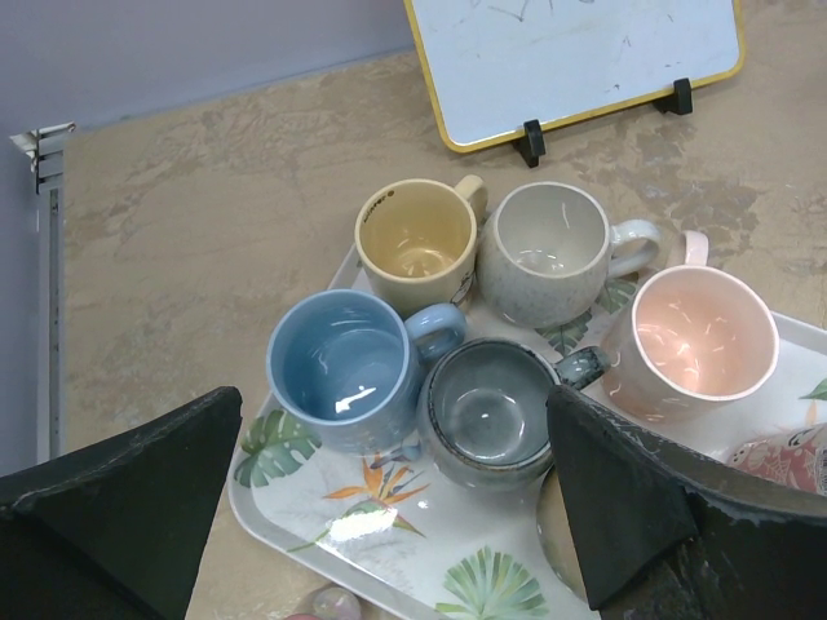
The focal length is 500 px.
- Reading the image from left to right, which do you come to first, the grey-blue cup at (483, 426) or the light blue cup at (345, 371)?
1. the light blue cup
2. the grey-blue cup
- 1
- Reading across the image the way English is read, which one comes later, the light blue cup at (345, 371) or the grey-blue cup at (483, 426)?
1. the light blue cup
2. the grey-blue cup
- 2
